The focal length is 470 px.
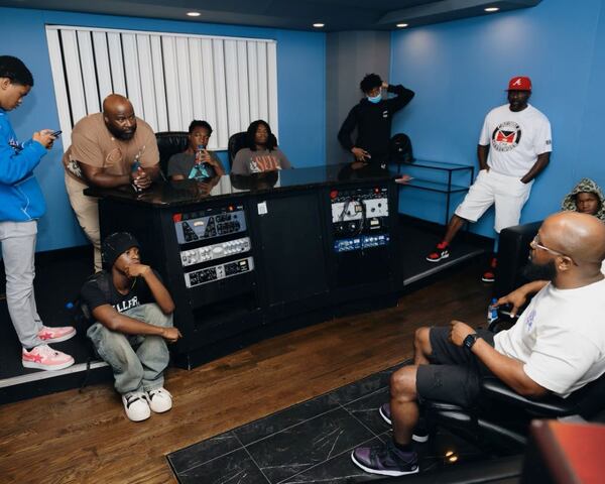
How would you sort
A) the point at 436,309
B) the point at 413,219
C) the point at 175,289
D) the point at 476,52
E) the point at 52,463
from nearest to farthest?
the point at 52,463 < the point at 175,289 < the point at 436,309 < the point at 476,52 < the point at 413,219

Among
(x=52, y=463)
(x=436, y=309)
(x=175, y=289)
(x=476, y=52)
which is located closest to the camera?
(x=52, y=463)

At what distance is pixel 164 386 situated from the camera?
8.96 feet

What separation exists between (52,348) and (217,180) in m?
1.47

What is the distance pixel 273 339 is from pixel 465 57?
3.48 m

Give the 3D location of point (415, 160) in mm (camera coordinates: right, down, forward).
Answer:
(1333, -954, 5520)

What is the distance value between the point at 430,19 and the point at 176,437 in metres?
4.39

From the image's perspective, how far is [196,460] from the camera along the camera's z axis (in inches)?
85.1

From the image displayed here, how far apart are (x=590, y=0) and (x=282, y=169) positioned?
109 inches

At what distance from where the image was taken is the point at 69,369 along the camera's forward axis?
8.69 feet

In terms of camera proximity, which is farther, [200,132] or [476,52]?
[476,52]

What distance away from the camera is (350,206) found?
3.37 metres

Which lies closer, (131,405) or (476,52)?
(131,405)

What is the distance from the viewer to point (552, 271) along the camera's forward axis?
5.47 ft

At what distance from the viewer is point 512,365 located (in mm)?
1644

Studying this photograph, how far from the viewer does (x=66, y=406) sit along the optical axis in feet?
8.33

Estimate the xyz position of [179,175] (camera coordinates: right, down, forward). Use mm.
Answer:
(-1008, -543, 3863)

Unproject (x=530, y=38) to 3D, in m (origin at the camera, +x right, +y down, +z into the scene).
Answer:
(2.02, -1.79, 4.15)

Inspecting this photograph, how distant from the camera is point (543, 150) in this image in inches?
159

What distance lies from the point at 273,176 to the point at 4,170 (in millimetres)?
1702

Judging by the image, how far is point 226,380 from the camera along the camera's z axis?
2.79 metres

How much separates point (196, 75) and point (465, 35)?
8.98 feet

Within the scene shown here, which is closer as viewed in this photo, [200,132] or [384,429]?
[384,429]
